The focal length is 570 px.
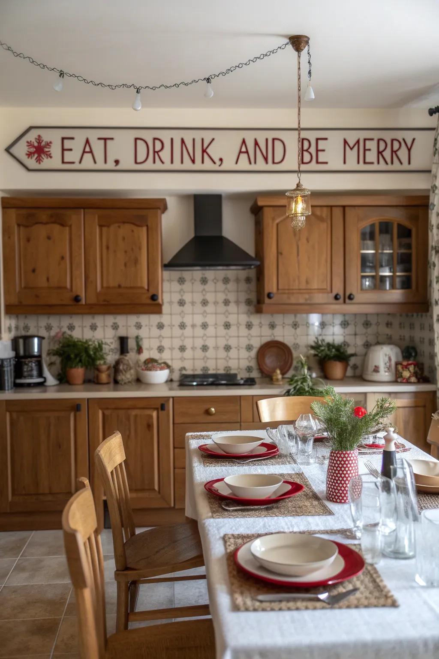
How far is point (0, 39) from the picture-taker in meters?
2.77

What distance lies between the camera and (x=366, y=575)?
124 centimetres

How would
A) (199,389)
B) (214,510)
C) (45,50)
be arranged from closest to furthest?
(214,510), (45,50), (199,389)

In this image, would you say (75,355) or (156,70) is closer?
(156,70)

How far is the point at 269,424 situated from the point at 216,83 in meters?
1.99

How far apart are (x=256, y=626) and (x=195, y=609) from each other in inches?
30.3

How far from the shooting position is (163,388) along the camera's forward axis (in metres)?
3.66

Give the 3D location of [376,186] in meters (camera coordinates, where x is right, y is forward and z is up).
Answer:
(1.05, 3.83, 0.96)

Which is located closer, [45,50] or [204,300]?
[45,50]

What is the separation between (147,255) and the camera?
12.3 feet

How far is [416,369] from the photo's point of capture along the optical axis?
12.6 ft

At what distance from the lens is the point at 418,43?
2869mm

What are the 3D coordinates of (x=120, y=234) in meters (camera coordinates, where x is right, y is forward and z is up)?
(-0.64, 3.72, 0.61)

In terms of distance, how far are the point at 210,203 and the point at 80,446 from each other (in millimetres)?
1834

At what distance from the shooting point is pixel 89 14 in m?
2.54

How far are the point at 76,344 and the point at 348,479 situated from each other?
104 inches

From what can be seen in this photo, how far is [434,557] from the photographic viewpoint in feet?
3.96

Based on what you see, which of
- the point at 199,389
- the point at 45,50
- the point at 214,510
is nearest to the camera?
the point at 214,510

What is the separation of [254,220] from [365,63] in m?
1.35

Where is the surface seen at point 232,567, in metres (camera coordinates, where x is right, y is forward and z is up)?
(0.03, 1.29, -0.53)

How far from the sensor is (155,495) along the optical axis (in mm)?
3619

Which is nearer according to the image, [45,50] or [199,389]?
[45,50]

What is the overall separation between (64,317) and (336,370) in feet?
6.44
